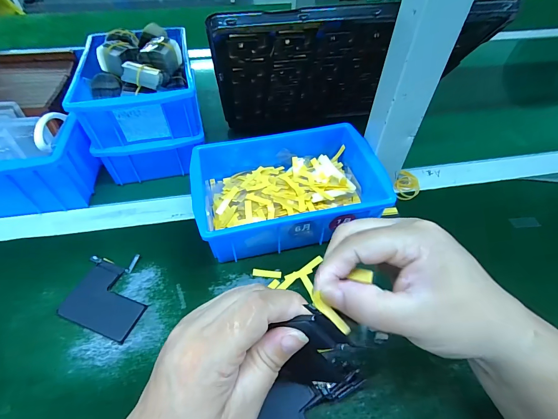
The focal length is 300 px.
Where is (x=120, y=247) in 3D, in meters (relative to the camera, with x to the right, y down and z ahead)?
(-0.176, 0.042, 0.336)

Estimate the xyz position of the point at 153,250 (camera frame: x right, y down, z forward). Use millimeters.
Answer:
(-139, 46, 336)

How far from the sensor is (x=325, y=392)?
0.742 ft

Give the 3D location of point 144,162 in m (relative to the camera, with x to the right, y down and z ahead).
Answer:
(-0.171, -0.059, 0.386)

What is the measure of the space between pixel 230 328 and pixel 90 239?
10.76 inches

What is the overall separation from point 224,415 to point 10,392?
22.7 centimetres

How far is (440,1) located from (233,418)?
30.4cm

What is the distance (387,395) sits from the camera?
0.248m

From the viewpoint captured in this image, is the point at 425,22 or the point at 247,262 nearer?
the point at 425,22

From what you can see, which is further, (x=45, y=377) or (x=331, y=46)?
(x=331, y=46)

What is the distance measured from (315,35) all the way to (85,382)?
1.214 feet

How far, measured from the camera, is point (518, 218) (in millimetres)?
381

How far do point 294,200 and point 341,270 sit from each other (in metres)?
0.186

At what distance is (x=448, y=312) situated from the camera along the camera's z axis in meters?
0.152

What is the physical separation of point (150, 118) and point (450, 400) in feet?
1.301

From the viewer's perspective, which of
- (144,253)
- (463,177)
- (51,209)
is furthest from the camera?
(463,177)

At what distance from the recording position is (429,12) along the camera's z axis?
234 millimetres

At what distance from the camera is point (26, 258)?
325 millimetres

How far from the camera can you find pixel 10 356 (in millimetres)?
264

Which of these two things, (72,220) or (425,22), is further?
(72,220)

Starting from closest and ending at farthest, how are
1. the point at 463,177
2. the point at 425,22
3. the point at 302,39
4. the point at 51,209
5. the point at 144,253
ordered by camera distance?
1. the point at 425,22
2. the point at 302,39
3. the point at 144,253
4. the point at 51,209
5. the point at 463,177

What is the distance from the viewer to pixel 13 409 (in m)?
0.239

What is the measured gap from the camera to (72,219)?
36.7cm
